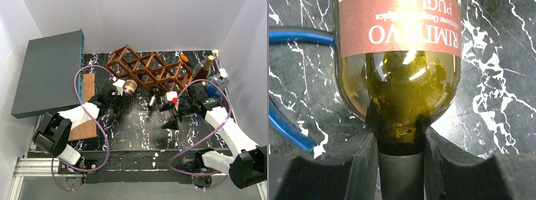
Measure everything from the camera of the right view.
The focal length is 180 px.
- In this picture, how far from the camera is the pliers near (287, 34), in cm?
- 16.0 centimeters, roughly.
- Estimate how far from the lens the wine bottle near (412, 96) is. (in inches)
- Around 3.4 inches.
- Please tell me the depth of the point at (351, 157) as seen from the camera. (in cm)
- I'd estimate 6.9 centimeters.
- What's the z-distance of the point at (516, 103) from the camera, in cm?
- 22.5 centimeters or so.
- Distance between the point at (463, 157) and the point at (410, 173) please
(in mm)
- Somewhere around 39 millimeters.
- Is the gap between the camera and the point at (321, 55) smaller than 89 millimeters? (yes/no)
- No.
